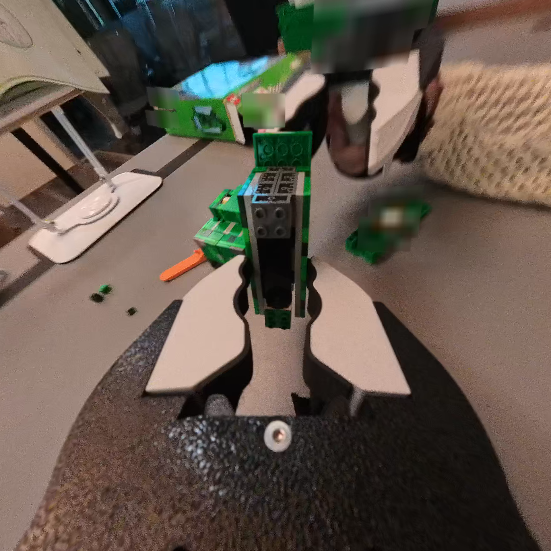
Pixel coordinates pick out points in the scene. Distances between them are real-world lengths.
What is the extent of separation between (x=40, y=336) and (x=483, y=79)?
525mm

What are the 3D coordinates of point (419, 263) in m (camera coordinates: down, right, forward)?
(-0.012, 0.136, 0.217)

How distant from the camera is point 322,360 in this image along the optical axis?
0.229 feet

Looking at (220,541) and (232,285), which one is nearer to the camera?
(220,541)

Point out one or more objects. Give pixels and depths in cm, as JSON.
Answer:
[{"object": "grey table", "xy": [119, 343], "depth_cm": 24.5}]

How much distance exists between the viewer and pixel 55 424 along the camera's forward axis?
0.210 m

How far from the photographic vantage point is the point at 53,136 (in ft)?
8.906

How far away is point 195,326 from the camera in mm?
81

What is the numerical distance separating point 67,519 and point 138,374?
0.029 m

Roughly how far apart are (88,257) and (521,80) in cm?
52.7

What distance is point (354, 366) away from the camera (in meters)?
0.068

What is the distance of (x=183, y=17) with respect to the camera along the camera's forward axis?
2717 millimetres

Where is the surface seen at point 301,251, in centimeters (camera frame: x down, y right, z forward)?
(-1.2, 1.3, 11.6)

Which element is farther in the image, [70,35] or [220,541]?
[70,35]

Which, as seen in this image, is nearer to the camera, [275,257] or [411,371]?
[411,371]

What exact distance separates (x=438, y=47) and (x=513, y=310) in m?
0.187

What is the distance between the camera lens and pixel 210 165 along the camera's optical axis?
1.444ft

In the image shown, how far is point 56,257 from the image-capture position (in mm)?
368
